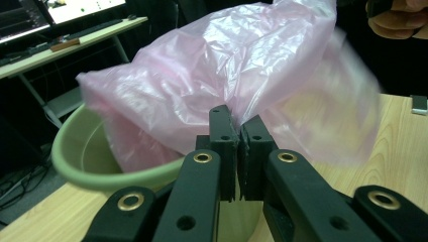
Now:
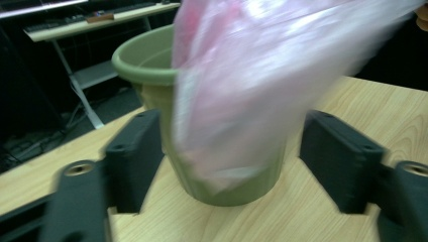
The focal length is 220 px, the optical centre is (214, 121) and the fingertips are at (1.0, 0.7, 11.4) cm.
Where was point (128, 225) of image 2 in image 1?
out of view
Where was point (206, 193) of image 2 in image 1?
out of view
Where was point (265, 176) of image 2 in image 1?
[242, 229]
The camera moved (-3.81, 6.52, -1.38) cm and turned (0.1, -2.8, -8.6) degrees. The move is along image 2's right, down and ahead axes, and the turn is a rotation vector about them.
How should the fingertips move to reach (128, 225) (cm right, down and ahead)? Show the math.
In image 1: out of view, so can't triangulate
Depth by eye ≈ 28.0 cm
Right of the camera ≈ -11.0 cm
Down from the camera ≈ 13.4 cm
From the fingertips = (right, down, depth) - fingertips = (-11.0, 13.4, 28.0) - (1.0, 0.7, 11.4) = (-12.0, 12.7, 16.6) cm
Would the fingertips close on that exact spot? no
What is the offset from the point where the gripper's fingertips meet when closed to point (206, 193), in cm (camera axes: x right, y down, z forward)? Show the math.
In image 1: out of view, so can't triangulate
Depth by eye ≈ 27.6 cm
Right of the camera = (x - centre x) × depth / focal length = (206 - 214) × 27.6 / 220 = -1.0 cm
Down from the camera = (y - centre y) × depth / focal length = (193 - 121) × 27.6 / 220 = 9.0 cm
From the fingertips = (right, down, depth) - fingertips = (-1.0, 9.0, 27.6) - (1.0, 0.7, 11.4) = (-2.0, 8.3, 16.2) cm
Would the fingertips close on that exact spot? no
